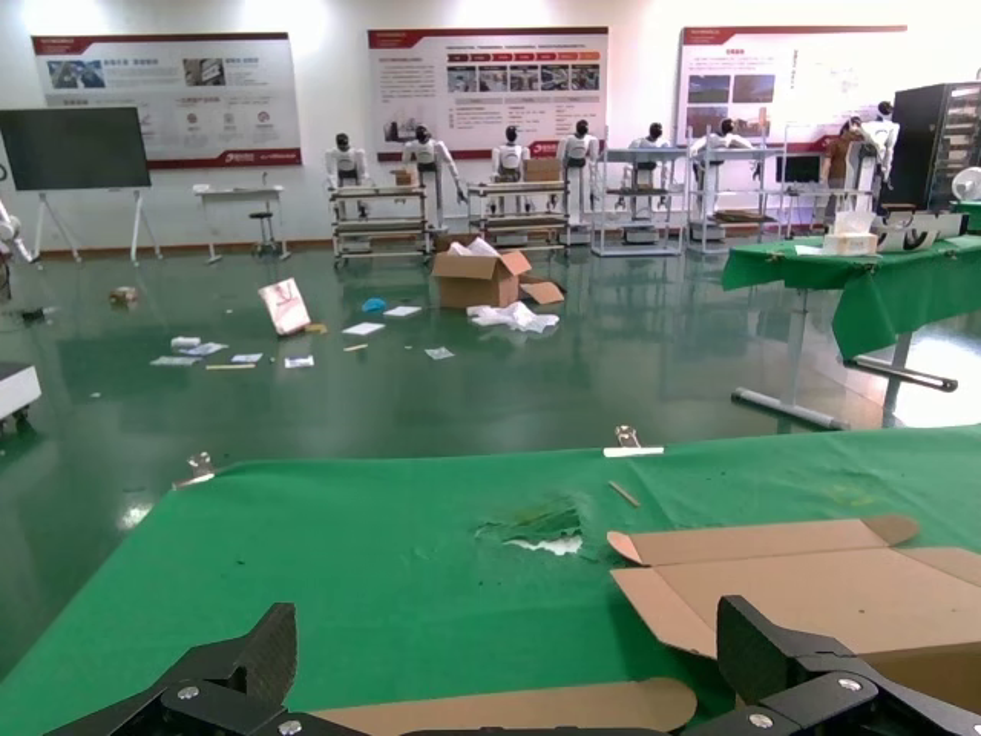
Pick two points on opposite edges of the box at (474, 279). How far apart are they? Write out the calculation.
Physical size ≈ 62.0 cm
Endpoints: (437, 279), (517, 279)
Size in the image = 517 − 437 = 80 px
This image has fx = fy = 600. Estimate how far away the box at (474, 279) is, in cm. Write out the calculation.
Depth = focal length × physical size / size in the image = 600 × 62.0 / 80 = 465.0 cm
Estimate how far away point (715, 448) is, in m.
0.76
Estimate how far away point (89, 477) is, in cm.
216.3
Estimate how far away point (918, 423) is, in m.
2.48
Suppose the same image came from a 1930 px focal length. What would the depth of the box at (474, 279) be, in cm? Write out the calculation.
Depth = focal length × physical size / size in the image = 1930 × 62.0 / 80 = 1495.8 cm
